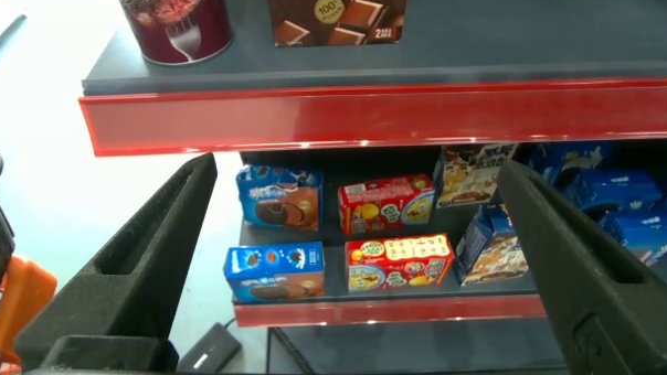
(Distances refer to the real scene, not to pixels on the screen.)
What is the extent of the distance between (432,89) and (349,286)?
373mm

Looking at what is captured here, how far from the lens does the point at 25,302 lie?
297 mm

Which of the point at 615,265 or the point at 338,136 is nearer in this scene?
the point at 615,265

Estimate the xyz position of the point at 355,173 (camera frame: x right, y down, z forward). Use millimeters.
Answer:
(38, -24, 640)

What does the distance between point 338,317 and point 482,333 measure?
51.6 cm

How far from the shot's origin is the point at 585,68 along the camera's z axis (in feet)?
0.788

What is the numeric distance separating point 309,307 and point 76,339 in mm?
515

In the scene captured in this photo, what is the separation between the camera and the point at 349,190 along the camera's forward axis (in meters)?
0.582

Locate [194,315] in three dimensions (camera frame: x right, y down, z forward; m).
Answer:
(-0.400, 0.372, 1.037)

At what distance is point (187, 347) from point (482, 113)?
102.0 centimetres

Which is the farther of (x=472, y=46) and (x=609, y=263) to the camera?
(x=472, y=46)

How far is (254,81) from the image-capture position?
0.240 m

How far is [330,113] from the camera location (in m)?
0.243

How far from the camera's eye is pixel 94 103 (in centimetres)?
23.5

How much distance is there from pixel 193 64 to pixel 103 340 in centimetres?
22.2

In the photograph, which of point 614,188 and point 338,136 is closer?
point 338,136

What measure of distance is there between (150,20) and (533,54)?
0.253 m

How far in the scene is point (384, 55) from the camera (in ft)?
0.829

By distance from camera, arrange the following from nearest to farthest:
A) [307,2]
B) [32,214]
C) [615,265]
[615,265] < [307,2] < [32,214]

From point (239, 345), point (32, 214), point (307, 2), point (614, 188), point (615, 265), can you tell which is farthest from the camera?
point (32, 214)

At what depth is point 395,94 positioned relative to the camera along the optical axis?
23.9 centimetres

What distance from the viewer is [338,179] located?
0.646 meters

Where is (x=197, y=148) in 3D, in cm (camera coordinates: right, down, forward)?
(-9.5, -2.7, 25.1)
